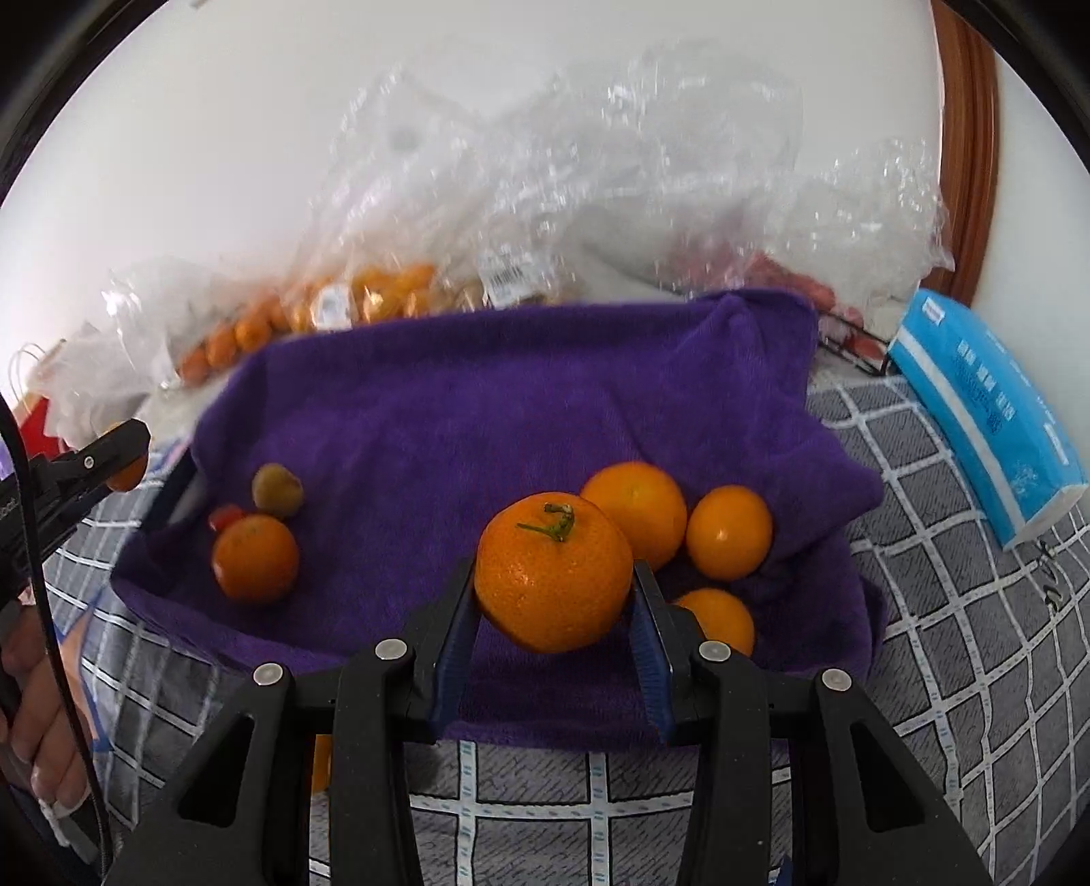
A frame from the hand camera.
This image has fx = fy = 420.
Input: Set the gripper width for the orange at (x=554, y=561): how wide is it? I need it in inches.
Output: The orange at (x=554, y=561): about 1.6 inches.
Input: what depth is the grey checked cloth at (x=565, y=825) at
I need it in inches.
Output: The grey checked cloth at (x=565, y=825) sits about 3.7 inches away.
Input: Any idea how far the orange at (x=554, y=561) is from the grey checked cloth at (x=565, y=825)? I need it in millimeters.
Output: My estimate is 89 millimeters.
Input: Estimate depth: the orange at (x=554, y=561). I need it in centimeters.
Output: About 9.6 centimeters from the camera.
